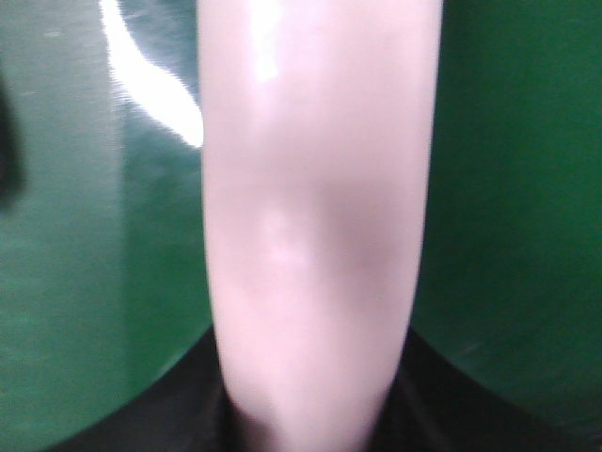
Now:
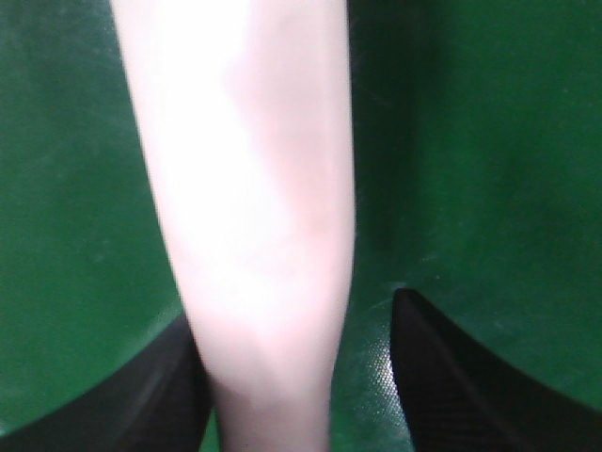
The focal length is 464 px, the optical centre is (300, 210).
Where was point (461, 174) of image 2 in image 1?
[481, 154]
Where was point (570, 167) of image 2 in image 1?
[548, 142]
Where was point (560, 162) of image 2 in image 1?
[541, 140]
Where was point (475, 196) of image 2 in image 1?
[492, 167]
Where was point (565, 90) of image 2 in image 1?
[538, 95]
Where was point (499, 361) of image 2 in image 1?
on the gripper
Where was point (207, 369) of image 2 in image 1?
on the gripper
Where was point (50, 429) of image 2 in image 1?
on the gripper
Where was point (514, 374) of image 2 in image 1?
on the gripper
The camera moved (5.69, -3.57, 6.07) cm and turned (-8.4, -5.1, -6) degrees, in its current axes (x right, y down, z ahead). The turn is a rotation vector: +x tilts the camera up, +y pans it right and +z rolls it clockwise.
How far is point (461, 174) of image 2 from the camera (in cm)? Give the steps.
Same point in image 1: (481, 154)
Lens distortion: small
With the camera's turn undone = (481, 154) rotated by (8.4, 5.1, 6) degrees = (545, 103)
Parallax in x = 545 - 461 = 84 px
Pixels from centre = 545 - 300 = 245 px
Depth = (focal length * move right - pixels from centre * move ahead) / parallax = (464 * 5.69 - 245 * 6.07) / 84 = (2640.16 - 1487.15) / 84 = 1153.01 / 84 = 13.7 cm
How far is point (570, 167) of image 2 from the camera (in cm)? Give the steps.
Same point in image 1: (548, 142)
Lens distortion: small
With the camera's turn undone = (548, 142) rotated by (8.4, 5.1, 6) degrees = (623, 96)
Parallax in y = 96 - 167 = -71 px
Pixels from centre = 96 - 210 = -114 px
Depth = (focal length * move down - pixels from centre * move ahead) / parallax = (464 * (-3.57) - (-114) * 6.07) / (-71) = (-1656.48 - (-691.98)) / (-71) = -964.5 / (-71) = 13.6 cm
